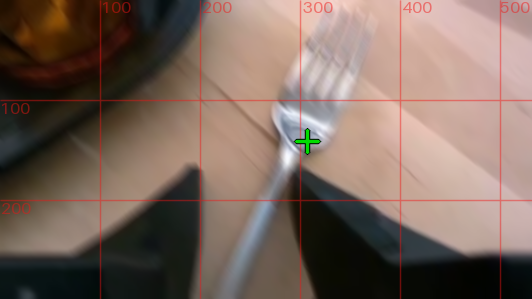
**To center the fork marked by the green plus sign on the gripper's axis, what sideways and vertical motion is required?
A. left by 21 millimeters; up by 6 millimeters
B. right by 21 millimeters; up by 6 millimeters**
B

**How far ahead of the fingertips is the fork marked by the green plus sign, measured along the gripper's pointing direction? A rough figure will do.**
15 millimeters

